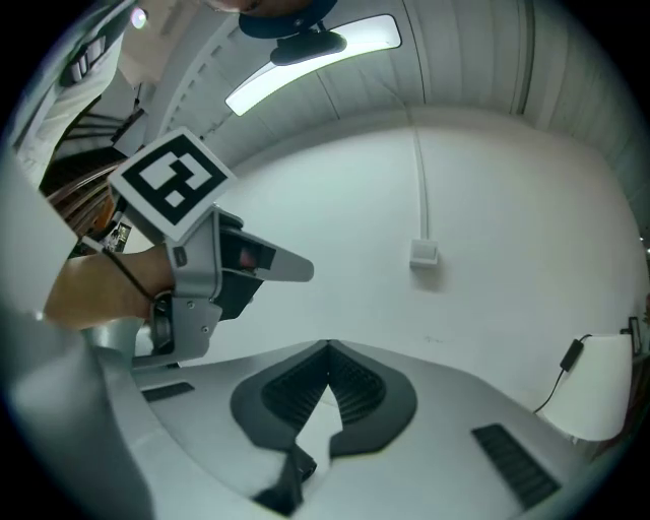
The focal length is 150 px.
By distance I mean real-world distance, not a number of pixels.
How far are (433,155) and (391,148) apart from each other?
0.220m

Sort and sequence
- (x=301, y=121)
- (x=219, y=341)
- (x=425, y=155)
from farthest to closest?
(x=301, y=121)
(x=219, y=341)
(x=425, y=155)

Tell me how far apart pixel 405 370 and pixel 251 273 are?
129mm

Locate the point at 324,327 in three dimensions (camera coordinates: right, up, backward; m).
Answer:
(-0.011, -0.245, -0.530)

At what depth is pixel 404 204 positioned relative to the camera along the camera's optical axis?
553mm

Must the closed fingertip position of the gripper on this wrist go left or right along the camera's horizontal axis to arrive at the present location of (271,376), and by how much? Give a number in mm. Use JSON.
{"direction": "left", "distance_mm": 20}

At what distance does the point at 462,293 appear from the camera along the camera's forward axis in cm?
38.0

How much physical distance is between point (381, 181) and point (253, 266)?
70.1 centimetres

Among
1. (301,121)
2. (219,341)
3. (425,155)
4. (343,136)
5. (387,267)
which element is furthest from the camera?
(301,121)

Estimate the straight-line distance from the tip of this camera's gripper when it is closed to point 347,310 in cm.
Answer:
43.6

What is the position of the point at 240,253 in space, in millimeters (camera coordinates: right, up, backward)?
(-72, 6, -117)

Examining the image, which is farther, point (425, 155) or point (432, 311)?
point (425, 155)

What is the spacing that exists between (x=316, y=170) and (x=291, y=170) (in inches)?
9.24

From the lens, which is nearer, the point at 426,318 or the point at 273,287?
the point at 426,318

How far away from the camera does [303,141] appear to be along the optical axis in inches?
42.58

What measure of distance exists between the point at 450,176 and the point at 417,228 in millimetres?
310

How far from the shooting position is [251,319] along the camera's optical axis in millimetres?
688

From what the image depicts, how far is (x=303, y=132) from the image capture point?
1166mm

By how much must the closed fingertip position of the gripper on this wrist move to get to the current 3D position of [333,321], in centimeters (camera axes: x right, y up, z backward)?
(2.9, -16.6, -41.9)

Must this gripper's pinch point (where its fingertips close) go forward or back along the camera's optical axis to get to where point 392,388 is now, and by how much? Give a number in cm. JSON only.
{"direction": "back", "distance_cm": 5.5}

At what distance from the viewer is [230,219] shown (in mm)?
102

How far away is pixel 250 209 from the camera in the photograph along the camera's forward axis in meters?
1.032

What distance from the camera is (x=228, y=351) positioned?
0.693 m

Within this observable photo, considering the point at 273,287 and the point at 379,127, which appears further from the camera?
the point at 379,127

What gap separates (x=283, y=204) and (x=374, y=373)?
0.936 meters

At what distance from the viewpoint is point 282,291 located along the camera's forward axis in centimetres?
66.0

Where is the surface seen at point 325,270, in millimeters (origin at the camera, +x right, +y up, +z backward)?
(-8, -42, -606)
